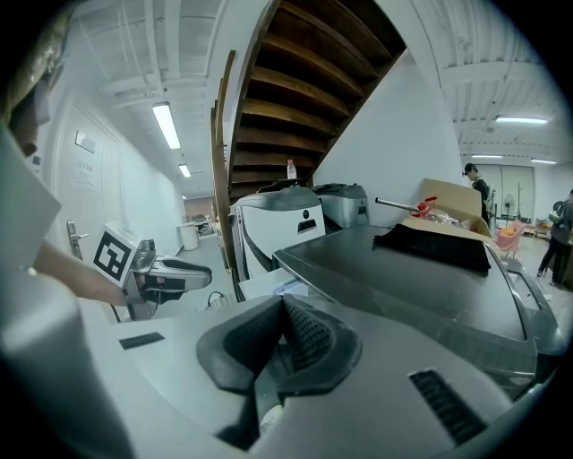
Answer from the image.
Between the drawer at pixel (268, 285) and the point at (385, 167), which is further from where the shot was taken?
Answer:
The point at (385, 167).
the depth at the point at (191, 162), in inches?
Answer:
Approximately 122.4in.
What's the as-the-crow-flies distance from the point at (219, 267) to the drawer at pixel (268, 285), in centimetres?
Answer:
Approximately 236.5cm.
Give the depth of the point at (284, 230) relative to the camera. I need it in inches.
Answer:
Approximately 28.0in.
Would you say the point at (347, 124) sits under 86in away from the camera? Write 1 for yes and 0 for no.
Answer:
1
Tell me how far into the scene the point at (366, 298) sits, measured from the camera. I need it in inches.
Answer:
Approximately 7.1in.
